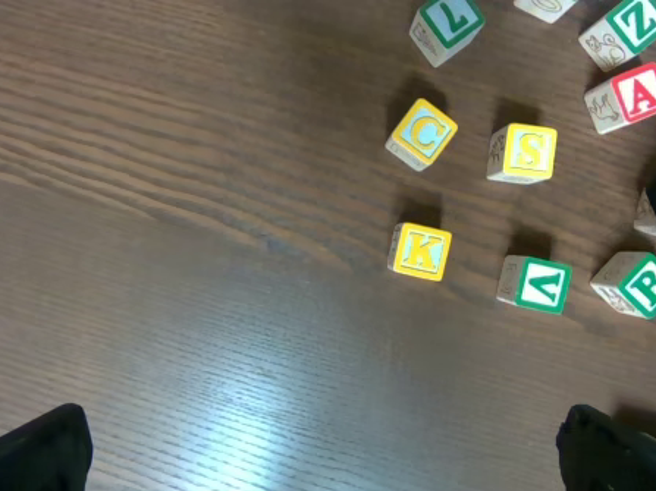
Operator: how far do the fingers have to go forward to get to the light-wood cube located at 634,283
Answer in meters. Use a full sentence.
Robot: The light-wood cube located at 634,283 lies ahead of the gripper tips, along the gripper axis, by 0.18 meters.
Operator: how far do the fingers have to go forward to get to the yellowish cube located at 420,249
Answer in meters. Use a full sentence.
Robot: The yellowish cube located at 420,249 lies ahead of the gripper tips, along the gripper axis, by 0.19 meters.
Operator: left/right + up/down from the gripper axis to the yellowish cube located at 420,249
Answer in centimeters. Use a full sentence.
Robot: In the gripper's frame, pointing the fingers straight at the yellowish cube located at 420,249 calls for a shift of 6 centimeters to the right and 5 centimeters down.
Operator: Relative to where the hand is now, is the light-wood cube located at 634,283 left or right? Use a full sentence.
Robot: To grasp the light-wood cube located at 634,283, the jaws have to slide right.
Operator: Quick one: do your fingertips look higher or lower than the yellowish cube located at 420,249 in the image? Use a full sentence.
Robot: In the image, the fingertips appear lower than the yellowish cube located at 420,249.
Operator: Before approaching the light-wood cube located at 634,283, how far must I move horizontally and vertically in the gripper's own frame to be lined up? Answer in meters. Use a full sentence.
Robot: To line the gripper up with the light-wood cube located at 634,283 in its own frame, it should move 0.19 meters to the right and 0.06 meters down.
